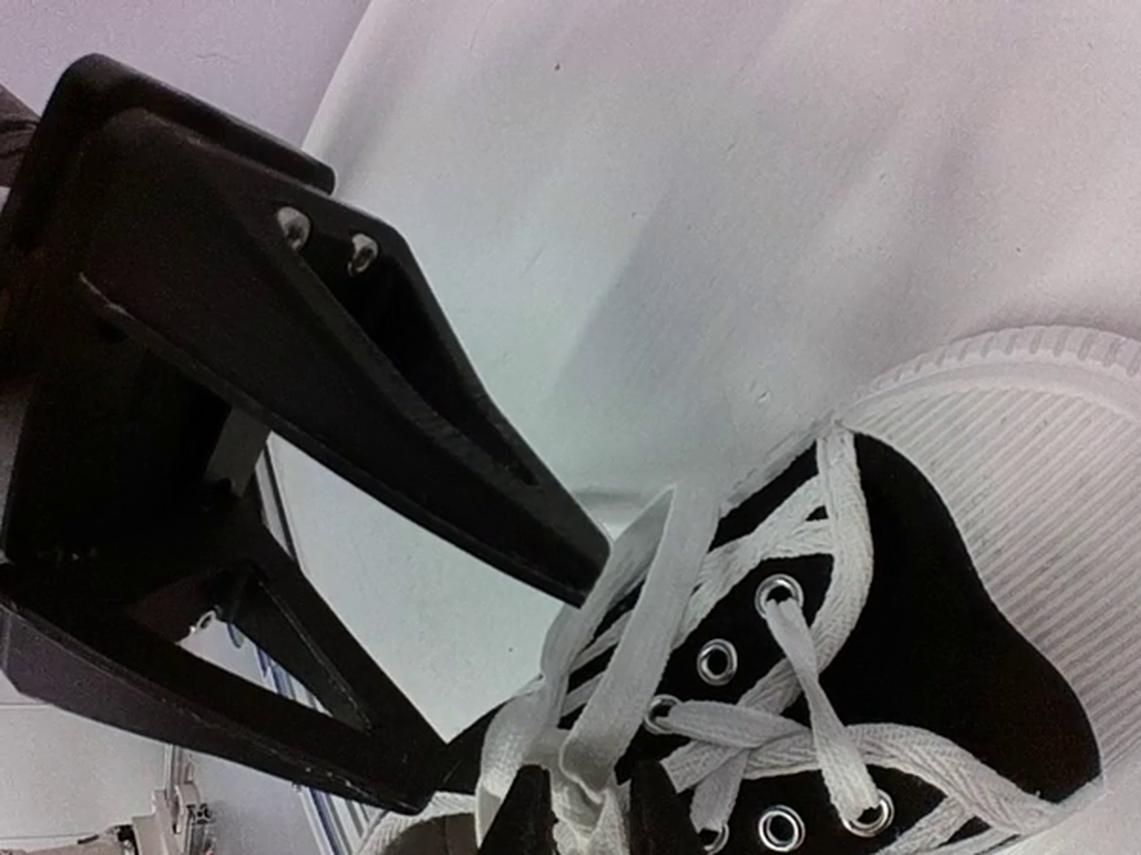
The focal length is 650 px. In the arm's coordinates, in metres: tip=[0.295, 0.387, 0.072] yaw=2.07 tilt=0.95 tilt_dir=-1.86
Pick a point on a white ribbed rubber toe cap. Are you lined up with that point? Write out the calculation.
White ribbed rubber toe cap: pixel (1064, 440)
Where the gripper would land if it went straight down: (675, 757)
Error right in the picture ≈ 0.064 m
Error up in the picture ≈ 0.051 m
Picture right, in the arm's axes = (cos(yaw), sin(yaw)) = (cos(2.07), sin(2.07)) = (-0.479, 0.878)
Picture up, in the arm's axes = (-sin(yaw), cos(yaw)) = (-0.878, -0.479)
Move = error right * picture right + error up * picture up = 0.064 * (-0.479, 0.878) + 0.051 * (-0.878, -0.479) = (-0.075, 0.032) m
Target = tip + move = (0.295, 0.387) + (-0.075, 0.032) = (0.220, 0.419) m
Distance to move = sqrt((-0.075)^2 + 0.032^2) = 0.082 m
Lined up (within 0.02 m)? 0.082 >= 0.02, so no
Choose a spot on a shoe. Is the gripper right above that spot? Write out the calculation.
Shoe: pixel (886, 654)
Where the gripper would land if it went straight down: (675, 757)
Error right in the picture ≈ 0.034 m
Error up in the picture ≈ 0.019 m
Picture right, in the arm's axes = (cos(yaw), sin(yaw)) = (cos(2.07), sin(2.07)) = (-0.479, 0.878)
Picture up, in the arm's axes = (-sin(yaw), cos(yaw)) = (-0.878, -0.479)
Move = error right * picture right + error up * picture up = 0.034 * (-0.479, 0.878) + 0.019 * (-0.878, -0.479) = (-0.033, 0.021) m
Target = tip + move = (0.295, 0.387) + (-0.033, 0.021) = (0.262, 0.408) m
Distance to move = sqrt((-0.033)^2 + 0.021^2) = 0.039 m
Lined up (within 0.02 m)? 0.039 >= 0.02, so no
